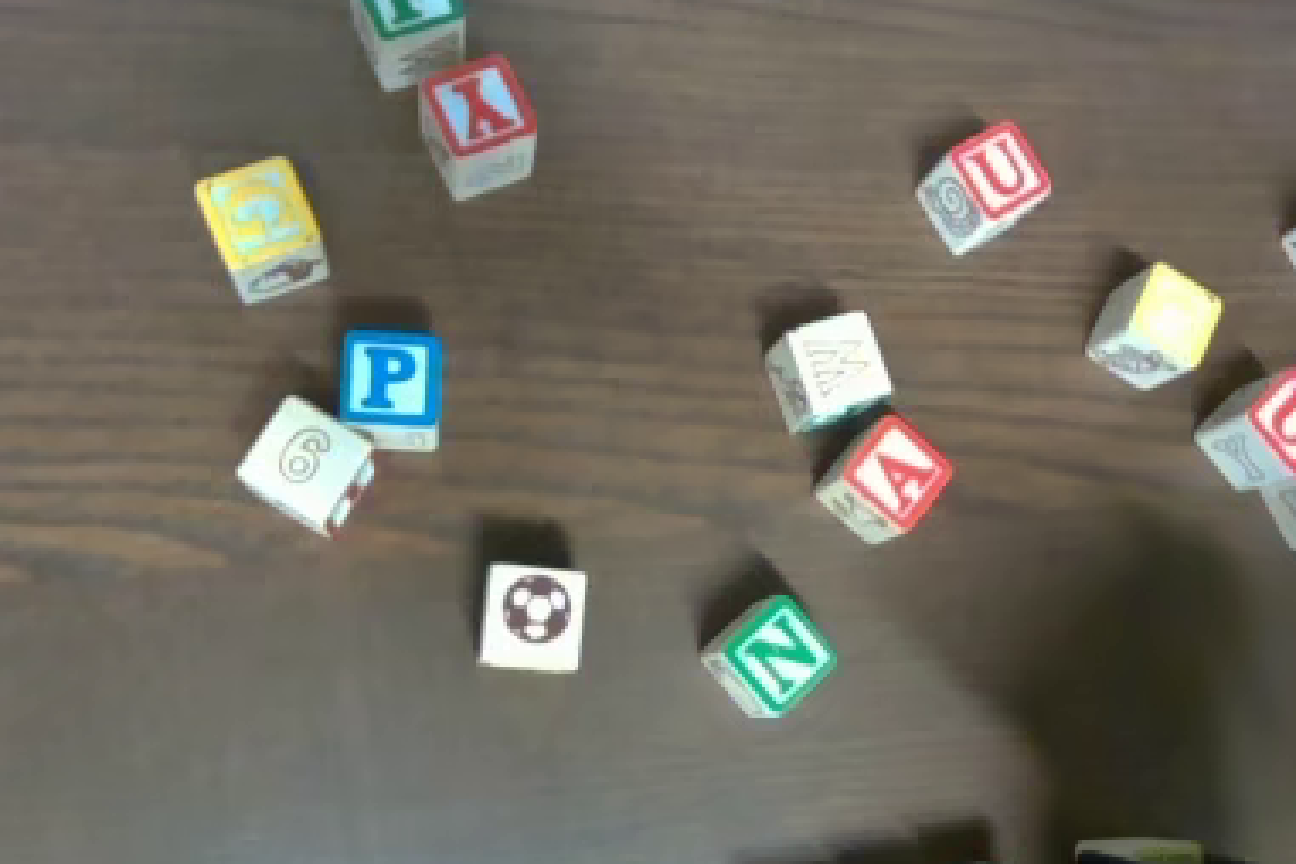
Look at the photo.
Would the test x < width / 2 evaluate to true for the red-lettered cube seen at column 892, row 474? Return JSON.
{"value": "no"}
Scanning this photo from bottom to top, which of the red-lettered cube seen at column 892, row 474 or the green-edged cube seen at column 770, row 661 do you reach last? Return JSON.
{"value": "the red-lettered cube"}
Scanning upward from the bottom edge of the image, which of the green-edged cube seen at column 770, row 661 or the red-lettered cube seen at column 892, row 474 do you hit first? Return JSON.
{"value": "the green-edged cube"}
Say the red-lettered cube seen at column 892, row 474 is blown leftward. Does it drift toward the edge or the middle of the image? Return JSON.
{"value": "the middle"}
